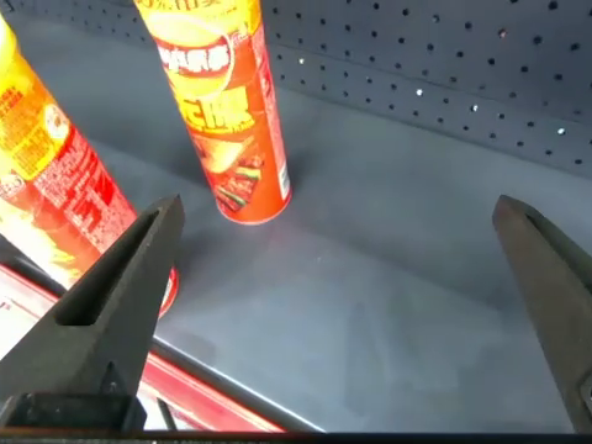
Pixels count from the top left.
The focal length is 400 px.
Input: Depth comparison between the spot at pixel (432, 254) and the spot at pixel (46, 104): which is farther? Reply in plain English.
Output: The spot at pixel (432, 254) is the farther one.
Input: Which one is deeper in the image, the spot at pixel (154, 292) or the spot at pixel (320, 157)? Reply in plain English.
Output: That would be the spot at pixel (320, 157).
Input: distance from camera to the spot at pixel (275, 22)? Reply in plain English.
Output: Roughly 378 millimetres from the viewpoint.
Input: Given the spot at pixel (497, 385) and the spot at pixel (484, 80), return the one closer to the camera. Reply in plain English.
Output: The spot at pixel (497, 385).
